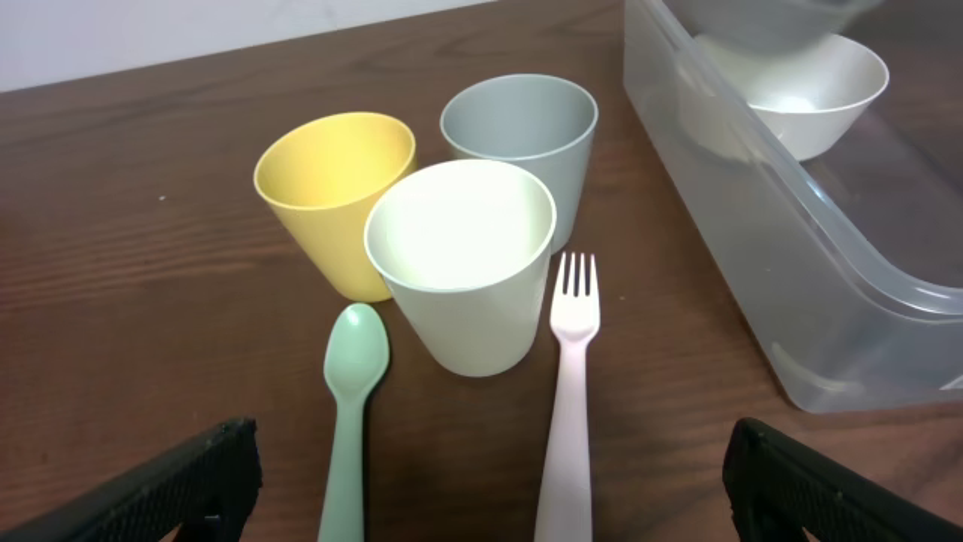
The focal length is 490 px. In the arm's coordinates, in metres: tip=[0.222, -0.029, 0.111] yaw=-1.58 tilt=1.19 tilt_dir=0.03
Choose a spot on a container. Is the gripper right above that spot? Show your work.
Container: pixel (831, 231)
Spot straight below the gripper: below the picture
Offset right in the picture ≈ 0.116 m
Offset up in the picture ≈ 0.083 m
Picture right, in the arm's axes = (cos(yaw), sin(yaw)) = (cos(-1.58), sin(-1.58)) = (-0.009, -1.000)
Picture up, in the arm's axes = (-sin(yaw), cos(yaw)) = (1.000, -0.009)
Move = offset right × picture right + offset up × picture up = 0.116 × (-0.009, -1.000) + 0.083 × (1.000, -0.009) = (0.082, -0.117) m
Goal = tip + move = (0.222, -0.029) + (0.082, -0.117) = (0.304, -0.146) m
Distance to move = √(0.082² + (-0.117)²) = 0.143 m
Lined up (within 0.02 m)? 0.143 ≥ 0.02, so no
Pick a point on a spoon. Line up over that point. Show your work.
Spoon: pixel (355, 359)
Spot straight below the gripper: below the picture
Offset right in the picture ≈ -0.077 m
Offset up in the picture ≈ 0.093 m
Picture right, in the arm's axes = (cos(yaw), sin(yaw)) = (cos(-1.58), sin(-1.58)) = (-0.009, -1.000)
Picture up, in the arm's axes = (-sin(yaw), cos(yaw)) = (1.000, -0.009)
Move = offset right × picture right + offset up × picture up = -0.077 × (-0.009, -1.000) + 0.093 × (1.000, -0.009) = (0.094, 0.076) m
Goal = tip + move = (0.222, -0.029) + (0.094, 0.076) = (0.316, 0.047) m
Distance to move = √(0.094² + 0.076²) = 0.121 m
Lined up before the move (within 0.02 m)? 0.121 ≥ 0.02, so no
